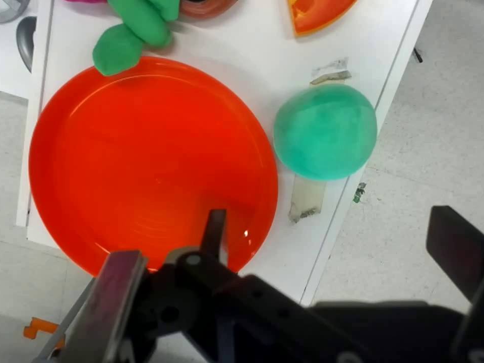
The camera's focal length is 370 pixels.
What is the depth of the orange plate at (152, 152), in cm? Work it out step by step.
Actual size ~ 18.4 cm
Opposite edges: (29, 169), (274, 161)
Size in the image = sqrt((274 - 29)**2 + (169 - 161)**2) = 245 px
Depth = focal length * actual size / size in the image = 370 * 18.4 / 245 = 27.8 cm
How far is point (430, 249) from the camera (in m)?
0.160
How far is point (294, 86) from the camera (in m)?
0.270
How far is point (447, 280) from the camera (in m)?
1.243
